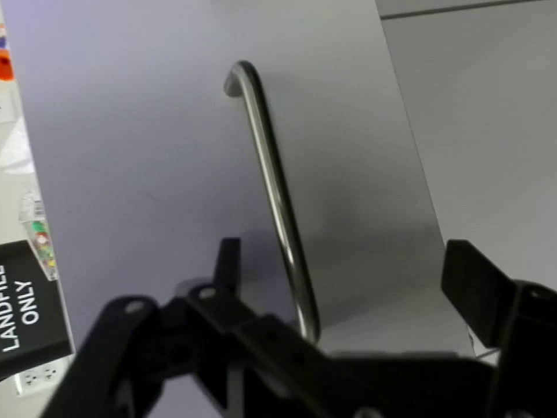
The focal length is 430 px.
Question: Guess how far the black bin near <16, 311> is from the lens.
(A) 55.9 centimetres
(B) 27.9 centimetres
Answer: A

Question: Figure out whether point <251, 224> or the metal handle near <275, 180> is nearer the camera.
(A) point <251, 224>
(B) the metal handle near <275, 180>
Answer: B

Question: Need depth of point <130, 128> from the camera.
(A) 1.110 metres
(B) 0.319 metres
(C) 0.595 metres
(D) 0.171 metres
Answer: D

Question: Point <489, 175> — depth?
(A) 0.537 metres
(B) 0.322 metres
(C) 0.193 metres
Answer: A

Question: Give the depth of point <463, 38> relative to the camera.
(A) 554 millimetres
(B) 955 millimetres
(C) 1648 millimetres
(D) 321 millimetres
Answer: A

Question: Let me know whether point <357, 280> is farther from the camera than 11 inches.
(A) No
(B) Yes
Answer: A

